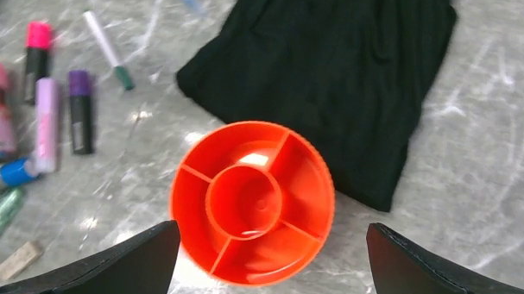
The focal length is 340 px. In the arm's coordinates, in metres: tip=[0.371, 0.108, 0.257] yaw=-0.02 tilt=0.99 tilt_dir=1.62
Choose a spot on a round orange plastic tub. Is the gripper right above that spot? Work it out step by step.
Round orange plastic tub: pixel (252, 206)
Where the gripper would land: (296, 227)
Offset right in the picture ≈ -0.053 m
Offset up in the picture ≈ 0.022 m
Picture right, in the arm's axes = (cos(yaw), sin(yaw)) = (cos(-0.02), sin(-0.02)) = (1.000, -0.020)
Picture up, in the arm's axes = (-sin(yaw), cos(yaw)) = (0.020, 1.000)
Move = offset right · picture right + offset up · picture up = -0.053 · (1.000, -0.020) + 0.022 · (0.020, 1.000) = (-0.053, 0.023) m
Goal = tip + move = (0.371, 0.108) + (-0.053, 0.023) = (0.318, 0.131) m
Length of the move = √((-0.053)² + 0.023²) = 0.058 m
Lined up (within 0.02 m)? 0.058 ≥ 0.02, so no
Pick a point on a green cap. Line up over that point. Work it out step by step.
Green cap: pixel (122, 73)
Where the gripper would land: (296, 227)
Offset right in the picture ≈ -0.224 m
Offset up in the picture ≈ 0.190 m
Picture right, in the arm's axes = (cos(yaw), sin(yaw)) = (cos(-0.02), sin(-0.02)) = (1.000, -0.020)
Picture up, in the arm's axes = (-sin(yaw), cos(yaw)) = (0.020, 1.000)
Move = offset right · picture right + offset up · picture up = -0.224 · (1.000, -0.020) + 0.190 · (0.020, 1.000) = (-0.220, 0.194) m
Goal = tip + move = (0.371, 0.108) + (-0.220, 0.194) = (0.151, 0.302) m
Length of the move = √((-0.220)² + 0.194²) = 0.293 m
Lined up already (within 0.02 m)? 0.293 ≥ 0.02, so no
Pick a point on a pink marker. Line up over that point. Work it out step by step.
Pink marker: pixel (47, 86)
Where the gripper would land: (296, 227)
Offset right in the picture ≈ -0.317 m
Offset up in the picture ≈ 0.173 m
Picture right, in the arm's axes = (cos(yaw), sin(yaw)) = (cos(-0.02), sin(-0.02)) = (1.000, -0.020)
Picture up, in the arm's axes = (-sin(yaw), cos(yaw)) = (0.020, 1.000)
Move = offset right · picture right + offset up · picture up = -0.317 · (1.000, -0.020) + 0.173 · (0.020, 1.000) = (-0.314, 0.179) m
Goal = tip + move = (0.371, 0.108) + (-0.314, 0.179) = (0.057, 0.287) m
Length of the move = √((-0.314)² + 0.179²) = 0.361 m
Lined up already (within 0.02 m)? 0.361 ≥ 0.02, so no
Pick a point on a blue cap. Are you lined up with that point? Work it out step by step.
Blue cap: pixel (18, 172)
Where the gripper would land: (296, 227)
Offset right in the picture ≈ -0.340 m
Offset up in the picture ≈ 0.063 m
Picture right, in the arm's axes = (cos(yaw), sin(yaw)) = (cos(-0.02), sin(-0.02)) = (1.000, -0.020)
Picture up, in the arm's axes = (-sin(yaw), cos(yaw)) = (0.020, 1.000)
Move = offset right · picture right + offset up · picture up = -0.340 · (1.000, -0.020) + 0.063 · (0.020, 1.000) = (-0.339, 0.070) m
Goal = tip + move = (0.371, 0.108) + (-0.339, 0.070) = (0.032, 0.178) m
Length of the move = √((-0.339)² + 0.070²) = 0.346 m
Lined up (within 0.02 m)? 0.346 ≥ 0.02, so no
